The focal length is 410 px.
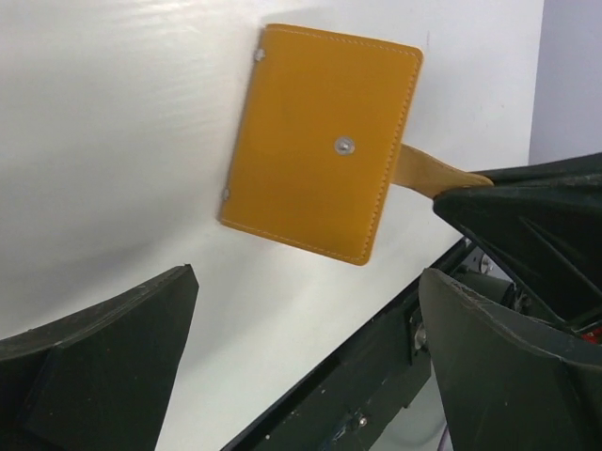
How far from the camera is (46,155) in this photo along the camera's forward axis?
15.5 centimetres

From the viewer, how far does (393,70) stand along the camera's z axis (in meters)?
0.184

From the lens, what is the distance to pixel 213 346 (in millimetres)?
231

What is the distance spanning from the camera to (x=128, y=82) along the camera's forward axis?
0.171 meters

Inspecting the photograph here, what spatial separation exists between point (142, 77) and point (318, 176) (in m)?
0.086

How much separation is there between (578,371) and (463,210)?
132 mm

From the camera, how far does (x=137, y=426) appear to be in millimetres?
106

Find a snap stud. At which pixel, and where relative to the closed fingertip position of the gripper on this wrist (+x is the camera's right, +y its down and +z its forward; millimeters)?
(345, 145), offset (18, -56, 40)

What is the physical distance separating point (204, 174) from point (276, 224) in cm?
4.3

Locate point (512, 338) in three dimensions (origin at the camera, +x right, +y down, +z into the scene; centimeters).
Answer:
(4.3, 2.3, 8.0)

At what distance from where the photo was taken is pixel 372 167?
0.185 metres

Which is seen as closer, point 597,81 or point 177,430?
point 177,430

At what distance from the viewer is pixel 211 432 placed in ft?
0.796

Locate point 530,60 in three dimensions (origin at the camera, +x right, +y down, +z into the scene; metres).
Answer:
(0.297, -0.214, 0.512)

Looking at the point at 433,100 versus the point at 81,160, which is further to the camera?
the point at 433,100

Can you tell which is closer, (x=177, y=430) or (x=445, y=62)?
(x=177, y=430)

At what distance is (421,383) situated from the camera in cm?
45.7

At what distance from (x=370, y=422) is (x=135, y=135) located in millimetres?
333
